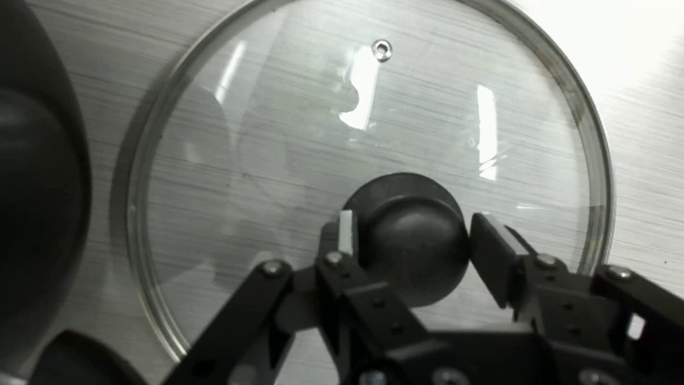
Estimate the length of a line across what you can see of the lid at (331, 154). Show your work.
Real size ≈ 24.3 cm
Edges: (128, 197), (591, 101)
Size in the image = √((591 − 128)² + (197 − 101)²) = 473 px
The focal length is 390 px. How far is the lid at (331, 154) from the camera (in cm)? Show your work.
Distance = focal length × real size ÷ size in the image = 390 × 24.3 ÷ 473 = 20.0 cm
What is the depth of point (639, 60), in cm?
21.2
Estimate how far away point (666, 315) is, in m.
0.101
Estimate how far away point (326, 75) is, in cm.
19.3
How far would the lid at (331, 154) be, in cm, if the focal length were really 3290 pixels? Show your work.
Distance = focal length × real size ÷ size in the image = 3290 × 24.3 ÷ 473 = 169.0 cm
